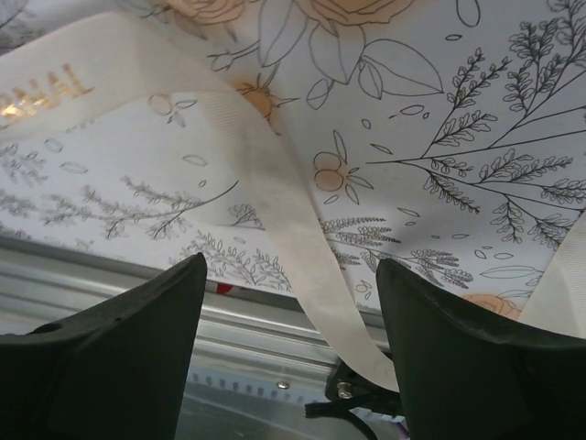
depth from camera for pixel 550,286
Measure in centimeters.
Looks like 15.1 centimeters.
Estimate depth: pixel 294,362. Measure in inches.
I'd say 9.8 inches.
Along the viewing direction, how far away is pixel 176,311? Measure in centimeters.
It's 11.3 centimeters away.
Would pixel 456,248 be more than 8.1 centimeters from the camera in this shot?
Yes.
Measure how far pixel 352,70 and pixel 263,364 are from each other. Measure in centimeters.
Roughly 21.7 centimeters in a straight line.
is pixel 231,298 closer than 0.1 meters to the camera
No.
